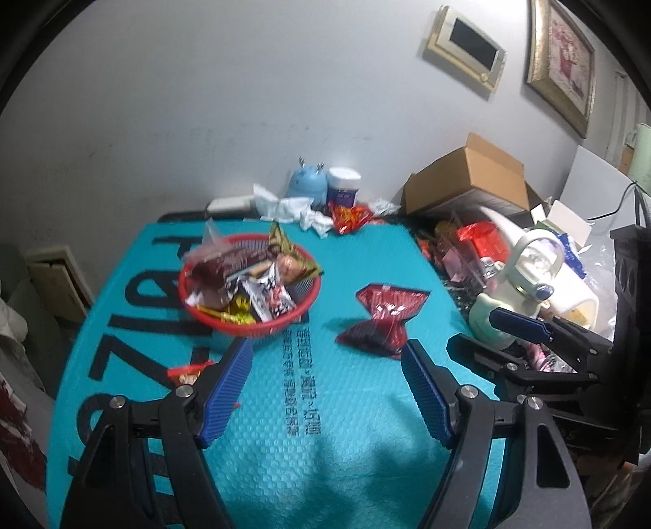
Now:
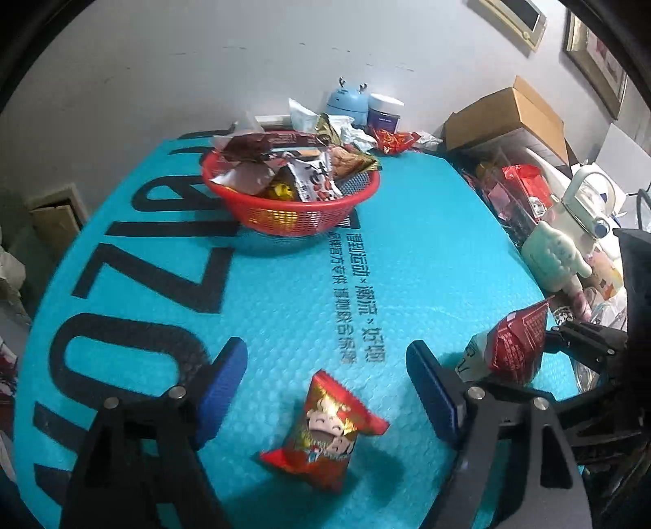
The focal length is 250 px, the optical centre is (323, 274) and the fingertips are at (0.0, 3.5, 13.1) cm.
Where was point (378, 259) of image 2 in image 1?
[322, 349]
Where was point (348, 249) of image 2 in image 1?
[296, 345]
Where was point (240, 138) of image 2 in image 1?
[203, 265]
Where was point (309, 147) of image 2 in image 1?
[260, 263]
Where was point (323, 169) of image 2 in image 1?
[272, 284]
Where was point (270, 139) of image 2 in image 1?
[225, 271]
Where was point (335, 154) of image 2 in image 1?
[283, 264]
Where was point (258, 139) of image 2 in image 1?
[216, 270]
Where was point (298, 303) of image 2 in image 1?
[257, 393]
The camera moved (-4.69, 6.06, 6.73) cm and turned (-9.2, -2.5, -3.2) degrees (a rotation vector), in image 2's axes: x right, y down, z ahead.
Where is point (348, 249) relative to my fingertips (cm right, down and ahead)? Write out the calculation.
Same point in image 1: (296, 345)
Lens distortion: small
Corrected for the turn = (296, 345) rotated by (9.2, 2.5, 3.2) degrees = (305, 302)
Disparity in y = 302 − 249 = 53 px
Pixels from centre = 302 − 274 = 28 px
Depth = (focal length × move down − pixels from centre × move ahead) / disparity = (250 × 6.06 − 28 × 6.73) / 53 = (1515 − 188.44) / 53 = 1326.56 / 53 = 25.0 cm
Right of the camera = (x − centre x) × depth / focal length = (348 − 323) × 25.0 / 250 = 2.5 cm
Down from the camera = (y − centre y) × depth / focal length = (249 − 274) × 25.0 / 250 = -2.5 cm
From the fingertips = (right, down, depth) − fingertips = (2.5, -2.5, 25.0) − (0.0, 3.5, 13.1) = (2.5, -6.0, 11.9) cm
Would closing now pinch that exact spot? no
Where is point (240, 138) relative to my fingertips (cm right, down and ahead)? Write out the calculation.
Same point in image 1: (203, 265)
Lens distortion: too large to triangulate
Estimated depth ≈ 18.6 cm
Right of the camera ≈ -7.3 cm
Down from the camera ≈ -12.0 cm
From the fingertips = (right, down, depth) − fingertips = (-7.3, -12.0, 18.6) − (0.0, 3.5, 13.1) = (-7.3, -15.5, 5.5) cm
Would closing now pinch that exact spot? no
